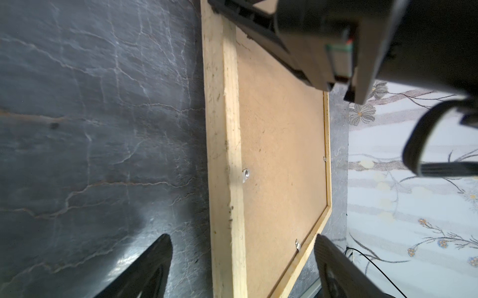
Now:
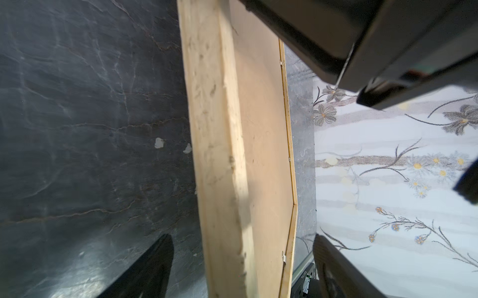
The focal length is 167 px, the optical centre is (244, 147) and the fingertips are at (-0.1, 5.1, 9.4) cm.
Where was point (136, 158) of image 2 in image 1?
[194, 140]
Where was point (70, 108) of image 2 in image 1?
[148, 88]
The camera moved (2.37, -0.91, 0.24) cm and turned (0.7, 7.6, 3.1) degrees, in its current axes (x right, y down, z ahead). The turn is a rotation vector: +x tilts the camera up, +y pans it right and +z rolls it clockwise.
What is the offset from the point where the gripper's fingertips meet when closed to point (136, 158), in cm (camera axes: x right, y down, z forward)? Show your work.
Same point in image 1: (194, 140)
Lens distortion: small
With the camera's turn undone = (194, 140) rotated by (-0.7, -7.6, -3.1) degrees = (168, 145)
Parallax in x = 168 - 136 = 32 px
Pixels from centre = 168 - 244 = -76 px
Depth = (focal length * move right - pixels from centre * move ahead) / parallax = (167 * 2.37 - (-76) * 0.24) / 32 = (395.79 - (-18.24)) / 32 = 414.03 / 32 = 12.9 cm
Right of the camera = (x - centre x) * depth / focal length = (136 - 244) * 12.9 / 167 = -8.3 cm
Down from the camera = (y - centre y) * depth / focal length = (158 - 147) * 12.9 / 167 = 0.8 cm
From the fingertips = (right, down, depth) - fingertips = (-8.3, 0.8, 12.9) - (-0.1, 5.1, 9.4) = (-8.2, -4.3, 3.5) cm
Between the fingers? no
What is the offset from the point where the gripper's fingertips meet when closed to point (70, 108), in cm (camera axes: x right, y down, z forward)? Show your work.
Same point in image 1: (148, 88)
Lens distortion: small
With the camera's turn undone = (148, 88) rotated by (-0.7, -7.6, -3.1) degrees = (113, 91)
Parallax in x = 113 - 70 = 43 px
Pixels from centre = 113 - 244 = -131 px
Depth = (focal length * move right - pixels from centre * move ahead) / parallax = (167 * 2.37 - (-131) * 0.24) / 43 = (395.79 - (-31.44)) / 43 = 427.23 / 43 = 9.9 cm
Right of the camera = (x - centre x) * depth / focal length = (70 - 244) * 9.9 / 167 = -10.3 cm
Down from the camera = (y - centre y) * depth / focal length = (108 - 147) * 9.9 / 167 = -2.3 cm
From the fingertips = (right, down, depth) - fingertips = (-10.3, -2.3, 9.9) - (-0.1, 5.1, 9.4) = (-10.2, -7.4, 0.5) cm
Between the fingers? no
